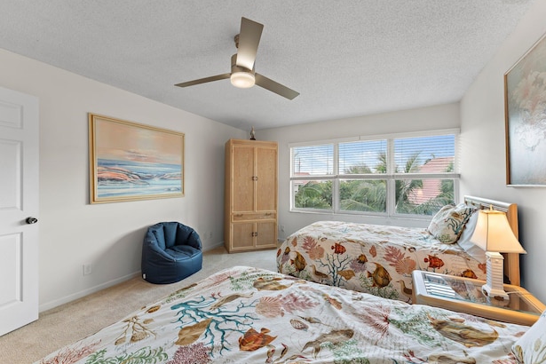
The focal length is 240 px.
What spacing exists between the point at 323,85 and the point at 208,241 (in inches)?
130

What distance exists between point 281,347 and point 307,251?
5.64 ft

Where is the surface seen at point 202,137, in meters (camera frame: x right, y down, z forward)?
(-1.27, -0.81, 4.21)

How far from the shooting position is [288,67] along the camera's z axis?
2392 mm

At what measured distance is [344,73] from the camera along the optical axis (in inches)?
99.2

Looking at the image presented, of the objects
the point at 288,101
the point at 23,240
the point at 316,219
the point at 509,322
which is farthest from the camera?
the point at 316,219

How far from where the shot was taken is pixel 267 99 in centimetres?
334

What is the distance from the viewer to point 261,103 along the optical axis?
11.4 feet

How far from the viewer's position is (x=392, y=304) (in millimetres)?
1177

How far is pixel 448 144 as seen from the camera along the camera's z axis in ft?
12.0

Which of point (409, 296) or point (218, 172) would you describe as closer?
point (409, 296)

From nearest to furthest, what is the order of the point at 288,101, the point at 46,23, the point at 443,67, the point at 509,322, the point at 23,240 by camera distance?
1. the point at 509,322
2. the point at 46,23
3. the point at 23,240
4. the point at 443,67
5. the point at 288,101

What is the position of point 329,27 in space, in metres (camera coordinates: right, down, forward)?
(0.43, -1.17, 1.77)

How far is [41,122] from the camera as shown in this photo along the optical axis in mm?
2286

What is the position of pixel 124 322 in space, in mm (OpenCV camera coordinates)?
(-634, 599, 1002)

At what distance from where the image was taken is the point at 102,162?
278 centimetres

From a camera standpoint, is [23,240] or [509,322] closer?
[509,322]

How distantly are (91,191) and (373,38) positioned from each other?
10.7 ft

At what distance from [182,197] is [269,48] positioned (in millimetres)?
2712

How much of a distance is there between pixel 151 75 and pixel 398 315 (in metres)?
2.97

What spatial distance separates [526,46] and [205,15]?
2.26 m

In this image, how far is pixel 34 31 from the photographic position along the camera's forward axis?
1794 millimetres

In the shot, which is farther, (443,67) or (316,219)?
(316,219)
